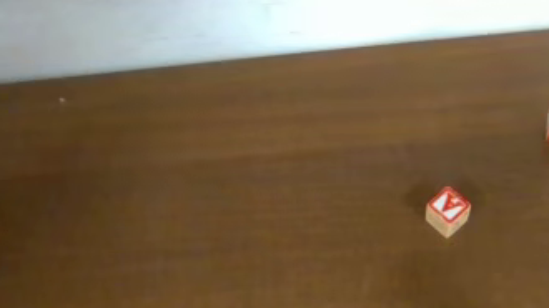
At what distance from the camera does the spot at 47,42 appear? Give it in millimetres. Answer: Around 688 mm.
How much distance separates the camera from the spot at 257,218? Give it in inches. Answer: Around 21.9 in.
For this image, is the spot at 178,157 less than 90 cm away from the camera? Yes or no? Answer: Yes.
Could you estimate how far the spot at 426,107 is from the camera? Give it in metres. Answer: Around 0.598 m.
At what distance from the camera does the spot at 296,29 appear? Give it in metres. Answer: Around 0.657 m.
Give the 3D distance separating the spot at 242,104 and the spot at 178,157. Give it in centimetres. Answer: Around 9.7 cm.
